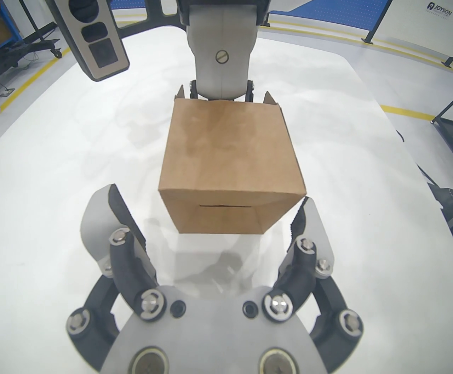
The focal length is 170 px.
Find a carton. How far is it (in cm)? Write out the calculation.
Position in the image: (230, 166)
Edges: (161, 169), (297, 162)
Apparent size = sqrt((297 - 161)^2 + (169 - 162)^2) = 136 px
Physical size: about 8.2 cm
Depth = focal length * physical size / apparent size = 170 * 8.2 / 136 = 10.2 cm
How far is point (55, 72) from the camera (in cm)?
147.7
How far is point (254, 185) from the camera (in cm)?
9.3
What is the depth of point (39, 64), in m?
1.570
